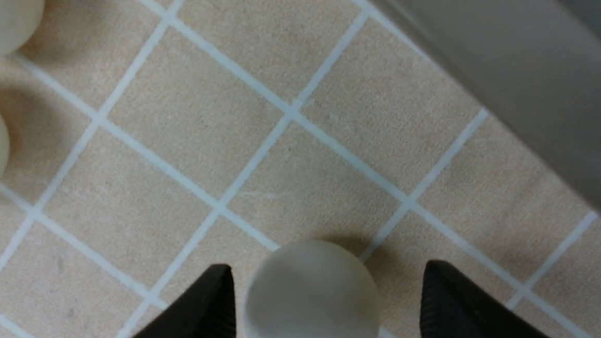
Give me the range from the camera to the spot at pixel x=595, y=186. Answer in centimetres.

14.7 centimetres

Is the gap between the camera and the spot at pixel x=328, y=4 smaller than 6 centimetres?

No

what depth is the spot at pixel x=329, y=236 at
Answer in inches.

6.1 inches

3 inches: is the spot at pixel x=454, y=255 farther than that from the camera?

Yes

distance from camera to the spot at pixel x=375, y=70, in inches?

5.8 inches

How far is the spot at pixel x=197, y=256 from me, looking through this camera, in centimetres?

15.9 centimetres

